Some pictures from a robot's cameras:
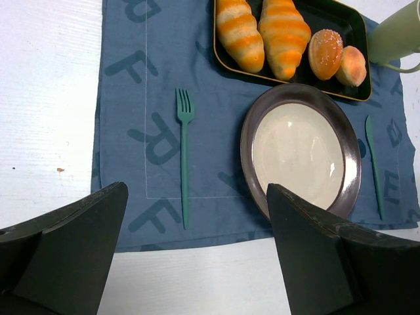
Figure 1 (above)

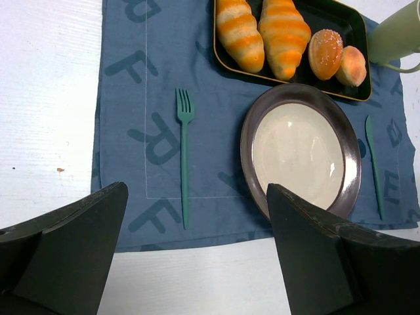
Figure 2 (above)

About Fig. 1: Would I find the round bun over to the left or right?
Right.

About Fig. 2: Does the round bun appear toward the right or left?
Right.

